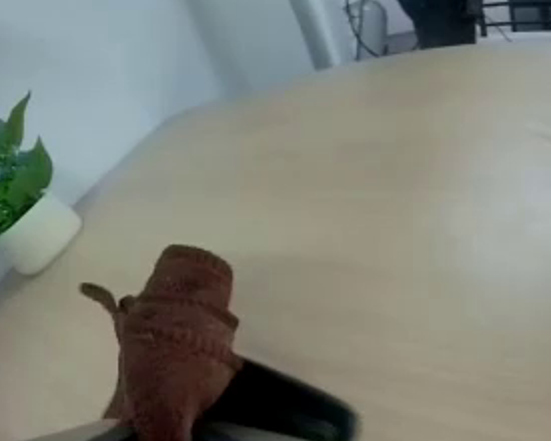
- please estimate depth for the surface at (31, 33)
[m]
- 0.411 m
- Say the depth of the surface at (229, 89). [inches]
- 40.5 in
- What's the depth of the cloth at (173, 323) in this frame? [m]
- 0.090 m
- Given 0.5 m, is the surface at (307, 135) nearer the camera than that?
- yes
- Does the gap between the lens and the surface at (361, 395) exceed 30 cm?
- no
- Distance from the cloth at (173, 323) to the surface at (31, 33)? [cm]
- 65.8 cm
